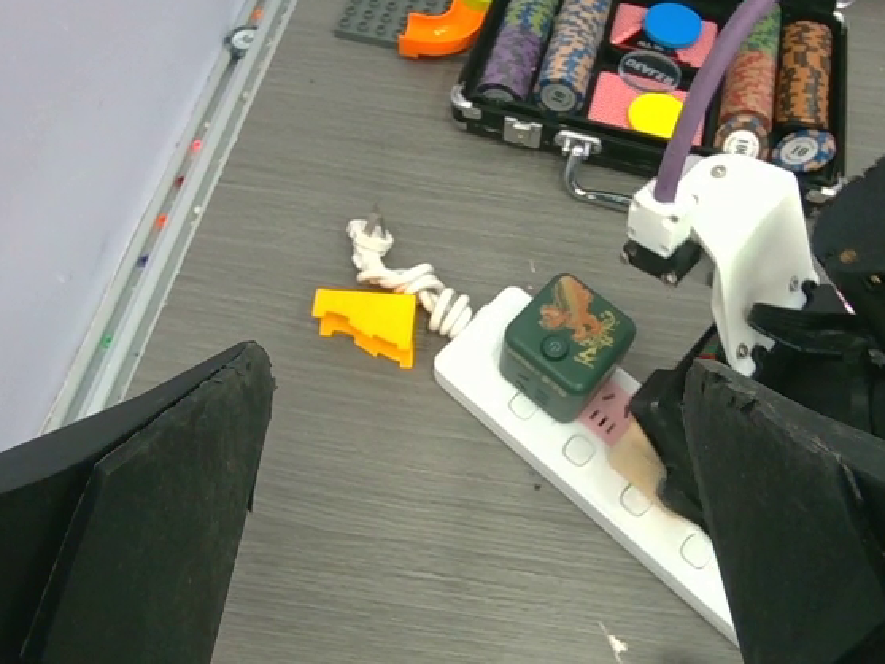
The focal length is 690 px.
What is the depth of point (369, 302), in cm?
43.8
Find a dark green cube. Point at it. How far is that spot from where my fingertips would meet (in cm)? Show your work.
Where the fingertips would meet: pixel (477, 369), depth ≈ 14.9 cm
Dark green cube: pixel (569, 334), depth ≈ 37.2 cm
Ahead = object depth - fingertip depth = 37.2 - 14.9 = 22.3 cm
Right of the fingertips ≈ 4.5 cm
Down from the fingertips ≈ 0.9 cm
Total distance = sqrt(ahead^2 + right^2 + down^2) = sqrt(22.3^2 + 4.5^2 + 0.9^2) = 22.8 cm
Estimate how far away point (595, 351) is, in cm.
36.7
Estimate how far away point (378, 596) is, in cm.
38.5
